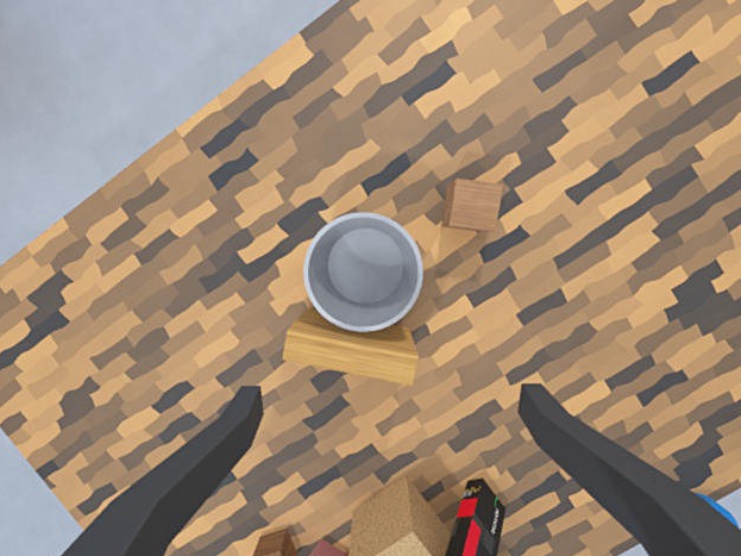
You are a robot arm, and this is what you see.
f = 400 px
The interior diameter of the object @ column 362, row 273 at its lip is 9.8 cm.
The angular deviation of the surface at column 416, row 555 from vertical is 90 deg.
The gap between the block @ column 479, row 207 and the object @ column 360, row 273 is 4.2 cm.
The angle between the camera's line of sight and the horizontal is 84 deg.
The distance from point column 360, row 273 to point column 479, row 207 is 14.0 cm.
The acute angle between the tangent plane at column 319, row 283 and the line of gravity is 5 deg.
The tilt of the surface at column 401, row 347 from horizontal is 89 deg.
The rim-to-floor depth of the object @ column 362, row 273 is 8.0 cm.
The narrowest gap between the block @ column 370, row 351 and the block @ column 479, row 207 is 11.8 cm.
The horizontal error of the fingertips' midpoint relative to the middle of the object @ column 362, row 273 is 3.9 cm.
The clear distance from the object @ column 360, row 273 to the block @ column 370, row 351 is 0.7 cm.
